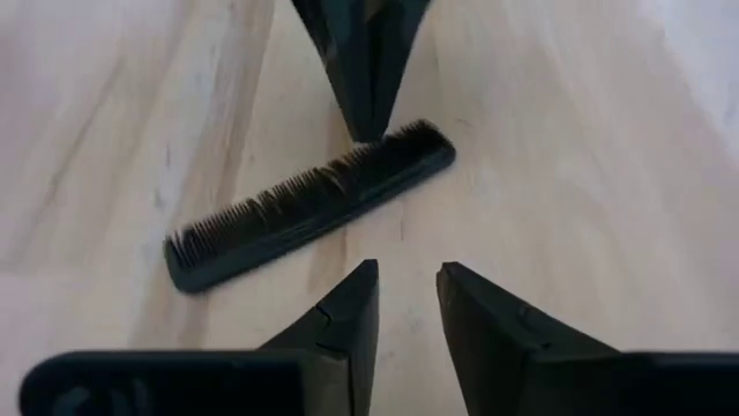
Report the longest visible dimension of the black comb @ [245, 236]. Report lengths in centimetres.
Roughly 12.5 centimeters.
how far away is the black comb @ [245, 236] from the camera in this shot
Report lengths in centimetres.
Roughly 14.3 centimeters.
